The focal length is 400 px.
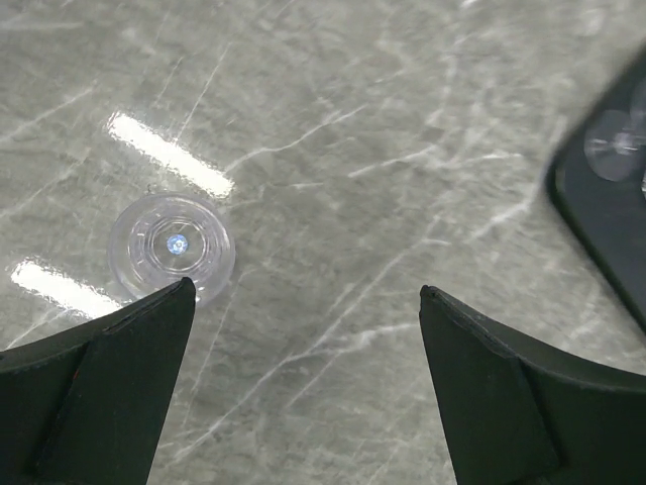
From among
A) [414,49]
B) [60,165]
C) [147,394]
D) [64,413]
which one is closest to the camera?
[64,413]

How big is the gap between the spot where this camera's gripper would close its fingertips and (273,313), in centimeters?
15.5

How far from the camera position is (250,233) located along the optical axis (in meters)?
0.289

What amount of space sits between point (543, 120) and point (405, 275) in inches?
7.82

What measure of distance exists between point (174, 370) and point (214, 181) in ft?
0.569

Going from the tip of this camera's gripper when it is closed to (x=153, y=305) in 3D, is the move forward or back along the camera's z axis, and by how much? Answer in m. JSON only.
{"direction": "back", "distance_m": 0.033}

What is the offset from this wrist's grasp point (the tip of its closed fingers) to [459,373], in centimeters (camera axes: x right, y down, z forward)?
(4.3, 1.7, -4.3)

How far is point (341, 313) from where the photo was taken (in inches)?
12.38

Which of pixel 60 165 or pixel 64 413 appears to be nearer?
pixel 64 413

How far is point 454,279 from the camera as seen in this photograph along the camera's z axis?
1.129 ft

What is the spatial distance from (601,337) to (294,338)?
325 millimetres

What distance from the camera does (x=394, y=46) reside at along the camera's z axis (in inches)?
12.36

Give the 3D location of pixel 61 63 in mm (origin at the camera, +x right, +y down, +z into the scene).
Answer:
(-165, -115, 247)

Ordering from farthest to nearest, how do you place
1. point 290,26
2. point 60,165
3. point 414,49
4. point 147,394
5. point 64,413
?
point 414,49
point 290,26
point 60,165
point 147,394
point 64,413

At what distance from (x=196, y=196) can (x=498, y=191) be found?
10.15 inches

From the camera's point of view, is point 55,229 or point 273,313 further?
point 273,313

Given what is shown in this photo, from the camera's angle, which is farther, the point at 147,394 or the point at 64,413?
the point at 147,394

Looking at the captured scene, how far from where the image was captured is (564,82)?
0.368m

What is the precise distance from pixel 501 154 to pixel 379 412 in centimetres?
24.9

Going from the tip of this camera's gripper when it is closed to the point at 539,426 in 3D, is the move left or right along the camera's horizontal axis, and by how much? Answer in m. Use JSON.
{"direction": "right", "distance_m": 0.043}

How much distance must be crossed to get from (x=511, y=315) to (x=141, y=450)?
1.124ft

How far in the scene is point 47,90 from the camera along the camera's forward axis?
24.5 cm

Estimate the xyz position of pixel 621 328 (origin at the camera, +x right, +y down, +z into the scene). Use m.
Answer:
(0.315, 0.088, 0.411)

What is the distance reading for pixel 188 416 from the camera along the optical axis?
0.284m

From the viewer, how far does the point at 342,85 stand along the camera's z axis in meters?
0.303

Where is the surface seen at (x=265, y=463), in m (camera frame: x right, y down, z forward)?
(-0.043, 0.169, 0.303)

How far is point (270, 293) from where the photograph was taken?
0.296m
